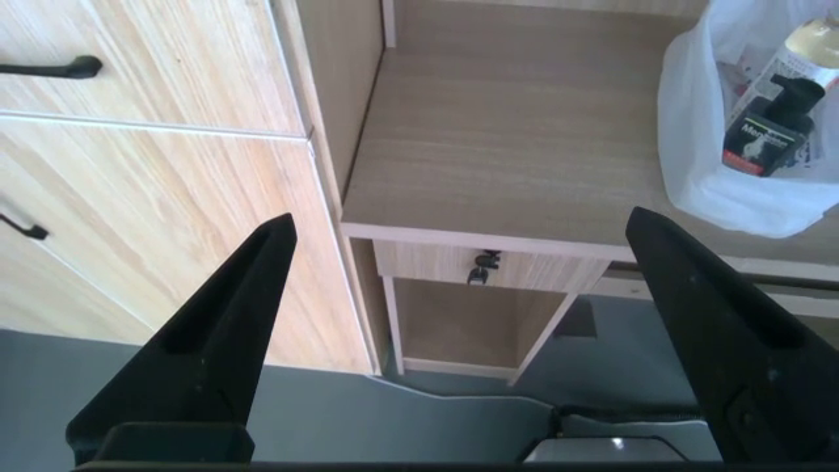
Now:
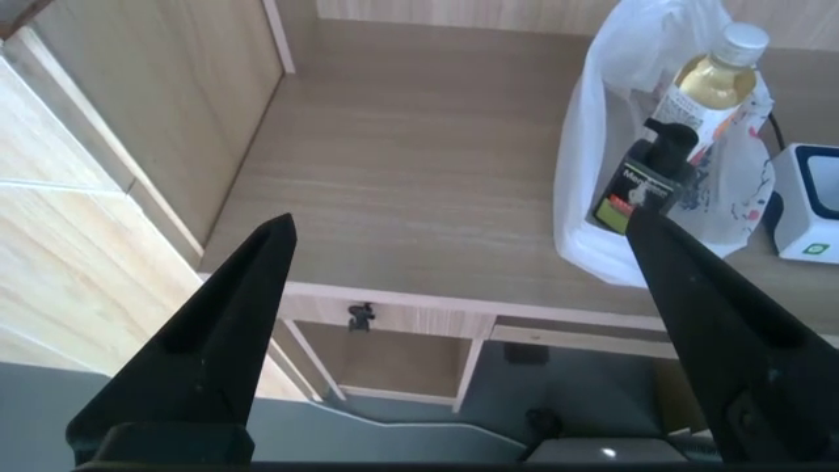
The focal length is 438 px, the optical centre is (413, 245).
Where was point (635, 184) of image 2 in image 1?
[753, 137]
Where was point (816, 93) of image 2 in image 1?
out of view
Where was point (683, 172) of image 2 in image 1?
[803, 124]
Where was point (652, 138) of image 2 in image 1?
[771, 95]
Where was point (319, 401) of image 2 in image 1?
[378, 375]
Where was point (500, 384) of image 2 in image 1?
[551, 358]
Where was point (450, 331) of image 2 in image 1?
[556, 283]
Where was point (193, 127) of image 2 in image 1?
[342, 87]
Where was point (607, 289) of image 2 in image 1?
[721, 234]
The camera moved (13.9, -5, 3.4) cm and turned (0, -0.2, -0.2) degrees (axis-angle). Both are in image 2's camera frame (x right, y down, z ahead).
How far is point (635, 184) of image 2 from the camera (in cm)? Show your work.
In image 1: (753, 137)
Lens distortion: small
With the camera's turn undone = (753, 137) rotated by (0, 0.2, 0.2) degrees = (756, 138)
Parallax in x = 756 - 635 = 121 px
Pixels from centre = 756 - 413 = 343 px
Depth = (focal length * move right - pixels from centre * move ahead) / parallax = (438 * 13.9 - 343 * 3.4) / 121 = (6088.2 - 1166.2) / 121 = 4922 / 121 = 40.7 cm
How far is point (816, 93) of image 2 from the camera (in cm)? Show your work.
In image 1: out of view, so can't triangulate
Depth ~ 58.4 cm
